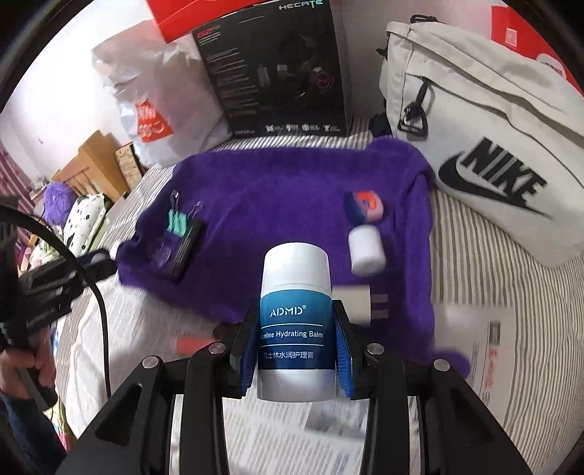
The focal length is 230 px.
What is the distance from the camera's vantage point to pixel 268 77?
255 millimetres

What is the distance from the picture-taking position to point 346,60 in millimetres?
243

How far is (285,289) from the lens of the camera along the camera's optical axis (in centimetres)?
9.9

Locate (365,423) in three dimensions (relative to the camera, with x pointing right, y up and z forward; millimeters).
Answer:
(52, -132, 125)

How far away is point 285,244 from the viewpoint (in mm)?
112

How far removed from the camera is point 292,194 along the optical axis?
0.845 ft

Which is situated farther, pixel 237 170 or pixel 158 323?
pixel 237 170

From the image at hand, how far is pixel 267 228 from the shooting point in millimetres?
237

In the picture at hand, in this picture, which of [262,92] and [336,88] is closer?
[336,88]

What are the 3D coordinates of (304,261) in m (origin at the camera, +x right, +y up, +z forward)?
(0.003, -0.006, 0.105)

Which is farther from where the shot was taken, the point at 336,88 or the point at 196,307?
the point at 336,88

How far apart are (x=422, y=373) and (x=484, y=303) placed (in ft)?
0.498

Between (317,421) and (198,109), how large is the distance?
44.3 cm

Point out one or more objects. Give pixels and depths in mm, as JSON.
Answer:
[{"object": "blue-and-white balm tube", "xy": [296, 322], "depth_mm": 91}]

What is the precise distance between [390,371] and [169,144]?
1.415ft

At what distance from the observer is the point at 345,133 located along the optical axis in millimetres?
312

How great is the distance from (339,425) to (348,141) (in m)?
0.354

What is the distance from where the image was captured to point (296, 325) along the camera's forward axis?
0.090 m
